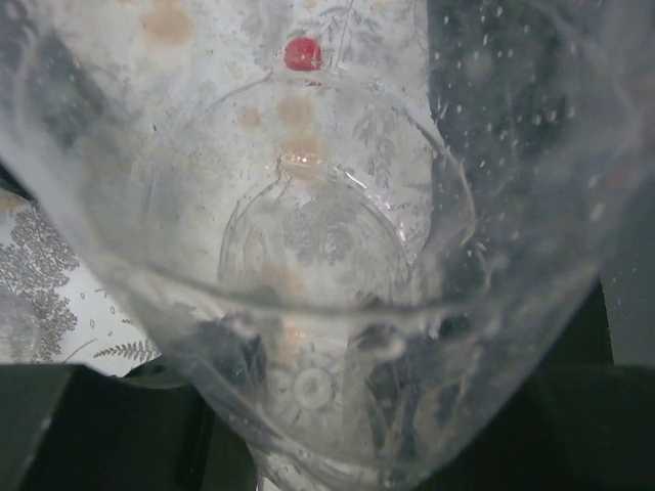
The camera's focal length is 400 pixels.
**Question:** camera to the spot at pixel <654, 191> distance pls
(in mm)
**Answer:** 320

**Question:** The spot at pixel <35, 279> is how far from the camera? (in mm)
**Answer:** 279

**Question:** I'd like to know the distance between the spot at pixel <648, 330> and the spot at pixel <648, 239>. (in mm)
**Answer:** 73

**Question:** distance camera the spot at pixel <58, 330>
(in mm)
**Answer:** 270

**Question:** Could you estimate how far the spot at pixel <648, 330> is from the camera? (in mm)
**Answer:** 290

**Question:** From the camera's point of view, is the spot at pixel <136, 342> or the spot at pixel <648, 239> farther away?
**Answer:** spot at pixel <648, 239>

